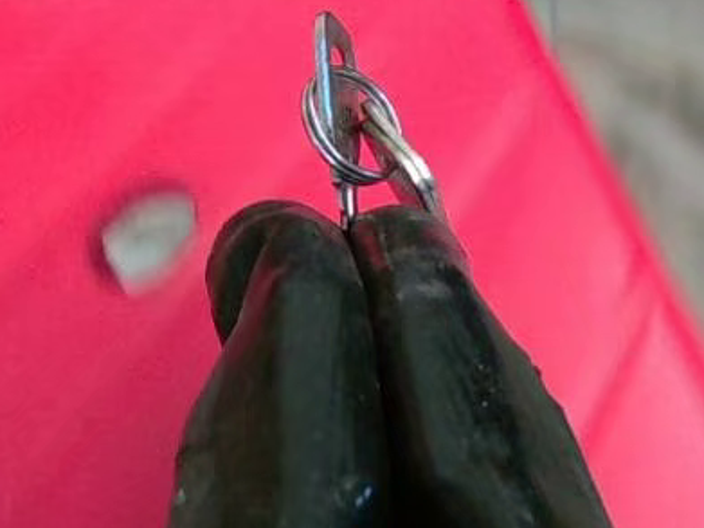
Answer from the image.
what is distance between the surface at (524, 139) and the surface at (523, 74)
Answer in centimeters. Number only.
2.5
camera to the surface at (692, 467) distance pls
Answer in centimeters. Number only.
14.8
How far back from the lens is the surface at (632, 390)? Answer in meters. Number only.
0.155
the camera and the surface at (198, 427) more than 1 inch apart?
yep
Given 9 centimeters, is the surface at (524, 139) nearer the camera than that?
nope
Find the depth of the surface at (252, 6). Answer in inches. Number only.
8.8
